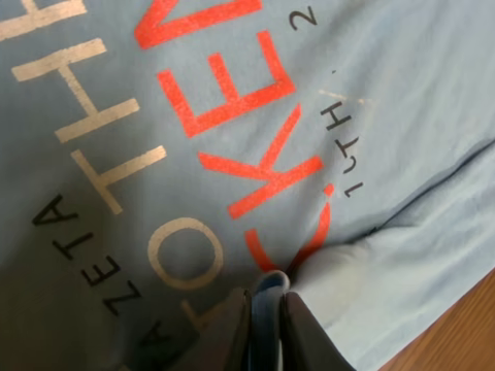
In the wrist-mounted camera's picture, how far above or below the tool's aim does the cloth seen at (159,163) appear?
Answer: Up 1.7 centimeters.
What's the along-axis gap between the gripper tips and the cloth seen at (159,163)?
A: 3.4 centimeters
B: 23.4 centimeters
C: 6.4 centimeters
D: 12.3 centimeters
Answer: C
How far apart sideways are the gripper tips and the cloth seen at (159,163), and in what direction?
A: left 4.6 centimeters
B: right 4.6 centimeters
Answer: A
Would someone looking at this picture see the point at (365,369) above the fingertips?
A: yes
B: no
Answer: B
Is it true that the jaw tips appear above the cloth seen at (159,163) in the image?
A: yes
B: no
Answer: B
